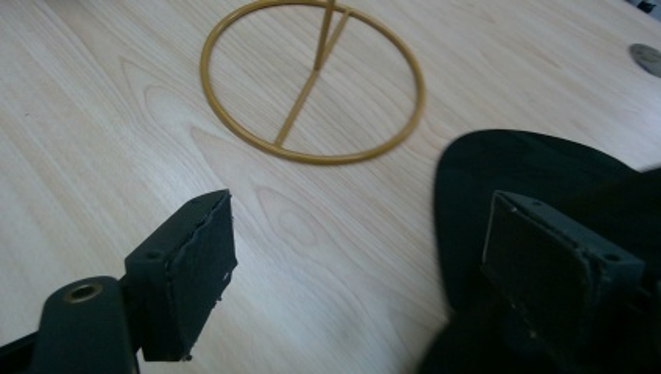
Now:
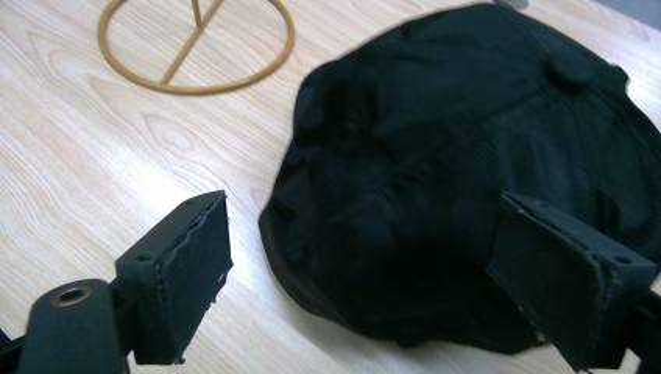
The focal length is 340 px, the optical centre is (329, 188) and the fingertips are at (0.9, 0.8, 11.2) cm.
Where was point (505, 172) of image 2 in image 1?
out of view
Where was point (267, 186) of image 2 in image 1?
[411, 309]
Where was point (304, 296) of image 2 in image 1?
out of view
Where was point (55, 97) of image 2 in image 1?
[150, 151]
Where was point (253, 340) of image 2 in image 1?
out of view
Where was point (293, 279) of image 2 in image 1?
out of view
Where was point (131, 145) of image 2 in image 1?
[242, 232]
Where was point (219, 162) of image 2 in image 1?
[348, 266]
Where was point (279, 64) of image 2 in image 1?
[410, 131]
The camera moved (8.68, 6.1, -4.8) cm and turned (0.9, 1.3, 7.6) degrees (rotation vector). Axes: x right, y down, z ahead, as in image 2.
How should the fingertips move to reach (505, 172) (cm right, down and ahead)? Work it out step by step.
Match in image 1: out of view, so can't triangulate
Depth ≈ 11.0 cm
Right of the camera = (x − centre x) × depth ÷ focal length = (505 − 329) × 11.0 ÷ 340 = 5.7 cm
Down from the camera = (y − centre y) × depth ÷ focal length = (172 − 188) × 11.0 ÷ 340 = -0.5 cm
Offset = (right, down, depth) − fingertips = (5.7, -0.5, 11.0) − (0.9, 0.8, 11.2) = (4.8, -1.3, -0.2) cm
Between the fingers? maybe
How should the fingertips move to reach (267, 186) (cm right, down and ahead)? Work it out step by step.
Match in image 1: (411, 309)
Lens distortion: small
Corrected for the turn = (411, 309) rotated by (-0.9, -1.3, -7.6) degrees = (419, 303)
Disparity in x = 419 − 267 = 152 px
Pixels from centre = 419 − 329 = 90 px
Depth = (focal length × move right − pixels from centre × move ahead) ÷ disparity = (340 × 8.68 − 90 × (-4.8)) ÷ 152 = (2951.2 − (-432)) ÷ 152 = 3383.2 ÷ 152 = 22.3 cm
Right of the camera = (x − centre x) × depth ÷ focal length = (267 − 329) × 22.3 ÷ 340 = -4.1 cm
Down from the camera = (y − centre y) × depth ÷ focal length = (186 − 188) × 22.3 ÷ 340 = -0.1 cm
Offset = (right, down, depth) − fingertips = (-4.1, -0.1, 22.3) − (0.9, 0.8, 11.2) = (-5.0, -0.9, 11.1) cm
Between the fingers? no
